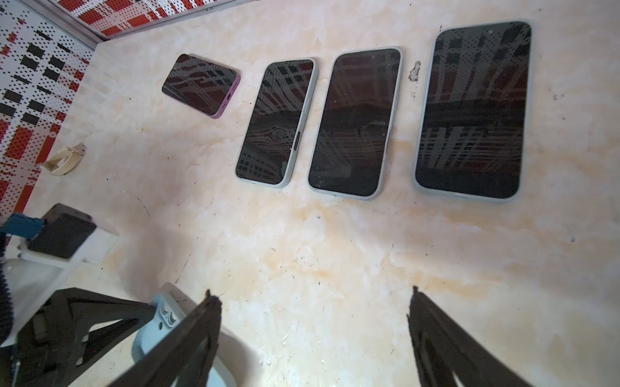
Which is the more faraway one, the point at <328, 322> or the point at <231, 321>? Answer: The point at <231, 321>.
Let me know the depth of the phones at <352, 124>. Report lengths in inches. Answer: 8.5 inches.
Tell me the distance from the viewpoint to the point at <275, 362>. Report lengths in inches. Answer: 7.7 inches.
